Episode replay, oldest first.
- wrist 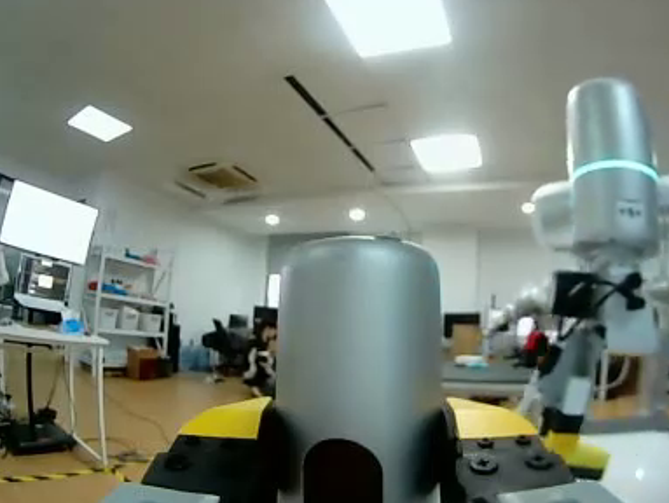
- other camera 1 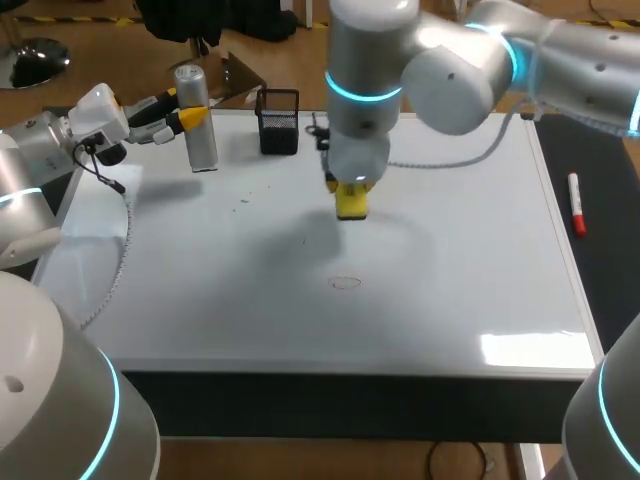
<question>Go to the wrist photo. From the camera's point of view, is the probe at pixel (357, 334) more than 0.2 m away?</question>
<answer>no</answer>
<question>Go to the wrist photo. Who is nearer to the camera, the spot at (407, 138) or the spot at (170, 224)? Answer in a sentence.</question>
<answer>Between the spot at (407, 138) and the spot at (170, 224), the one that comes first in depth is the spot at (407, 138).</answer>
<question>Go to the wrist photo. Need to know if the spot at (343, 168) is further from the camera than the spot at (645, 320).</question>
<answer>yes</answer>
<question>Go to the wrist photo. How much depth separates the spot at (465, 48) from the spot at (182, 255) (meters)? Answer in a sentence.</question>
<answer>From the camera, the spot at (182, 255) is more distant than the spot at (465, 48) by 3.17 m.</answer>
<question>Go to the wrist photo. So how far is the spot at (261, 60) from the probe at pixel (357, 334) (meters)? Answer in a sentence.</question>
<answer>As the crow flies, the spot at (261, 60) to the probe at pixel (357, 334) is 2.65 m.</answer>
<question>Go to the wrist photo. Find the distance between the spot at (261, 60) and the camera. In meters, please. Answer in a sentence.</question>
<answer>The spot at (261, 60) lies at roughly 2.30 m from the camera.</answer>
